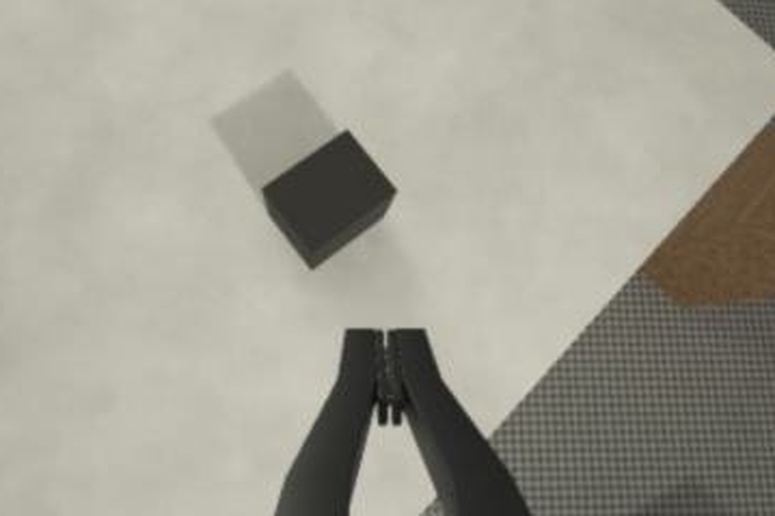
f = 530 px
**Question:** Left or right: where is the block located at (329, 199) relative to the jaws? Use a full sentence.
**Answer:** To grasp the block located at (329, 199), the jaws have to slide left.

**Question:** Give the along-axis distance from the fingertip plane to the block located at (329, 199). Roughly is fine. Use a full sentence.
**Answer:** The along-axis distance from the fingertips to the block located at (329, 199) works out to 7 inches.

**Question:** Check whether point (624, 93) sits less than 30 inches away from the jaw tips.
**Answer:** Yes

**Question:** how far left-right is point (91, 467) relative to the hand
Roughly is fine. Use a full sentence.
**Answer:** The lateral offset of point (91, 467) from the gripper fingertips is 7 inches to the left.

